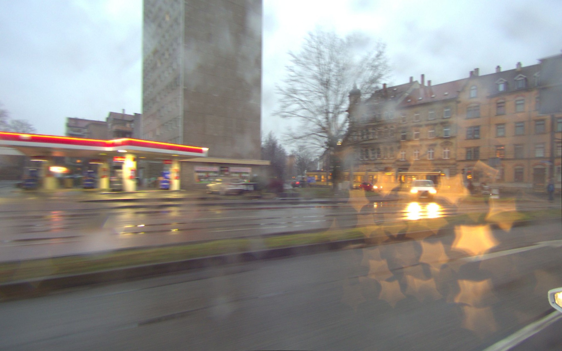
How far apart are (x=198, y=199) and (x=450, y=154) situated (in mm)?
47631

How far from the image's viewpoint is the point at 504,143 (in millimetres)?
45740

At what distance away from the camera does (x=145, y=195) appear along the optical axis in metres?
19.4

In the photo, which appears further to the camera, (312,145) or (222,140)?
(222,140)

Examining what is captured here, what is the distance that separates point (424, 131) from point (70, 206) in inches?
2192

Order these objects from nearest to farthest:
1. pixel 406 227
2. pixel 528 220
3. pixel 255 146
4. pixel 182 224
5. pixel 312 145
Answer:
pixel 406 227, pixel 182 224, pixel 528 220, pixel 312 145, pixel 255 146

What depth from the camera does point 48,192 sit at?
2770cm

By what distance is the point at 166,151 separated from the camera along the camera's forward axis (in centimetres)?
2697

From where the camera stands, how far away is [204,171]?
1600 inches

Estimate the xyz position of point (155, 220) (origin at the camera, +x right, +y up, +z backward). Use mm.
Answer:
(-4427, -1450, -10012)

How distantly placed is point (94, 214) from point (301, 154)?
78.1 feet

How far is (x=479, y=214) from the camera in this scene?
9513 mm

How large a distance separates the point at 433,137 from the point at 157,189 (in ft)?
158

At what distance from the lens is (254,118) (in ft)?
149

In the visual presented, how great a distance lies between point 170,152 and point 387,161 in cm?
4545

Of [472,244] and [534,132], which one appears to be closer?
[472,244]

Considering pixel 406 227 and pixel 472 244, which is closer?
pixel 472 244

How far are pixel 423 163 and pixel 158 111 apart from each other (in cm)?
4892

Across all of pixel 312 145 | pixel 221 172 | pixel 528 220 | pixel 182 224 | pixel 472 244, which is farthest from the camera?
pixel 221 172

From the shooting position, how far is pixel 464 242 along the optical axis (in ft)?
22.0

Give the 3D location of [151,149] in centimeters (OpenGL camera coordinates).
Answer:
(-1144, 238, -2509)

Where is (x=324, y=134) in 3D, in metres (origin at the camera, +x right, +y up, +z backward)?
(4.27, 4.27, -30.07)

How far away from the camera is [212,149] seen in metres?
41.3
